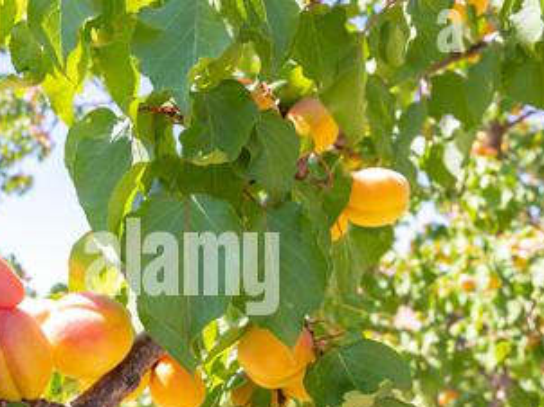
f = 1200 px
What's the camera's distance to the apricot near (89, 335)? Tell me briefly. Around 0.623 metres.
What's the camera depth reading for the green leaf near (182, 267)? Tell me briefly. Roughly 0.556 metres.
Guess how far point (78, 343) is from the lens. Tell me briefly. It's roughly 0.623 metres from the lens.
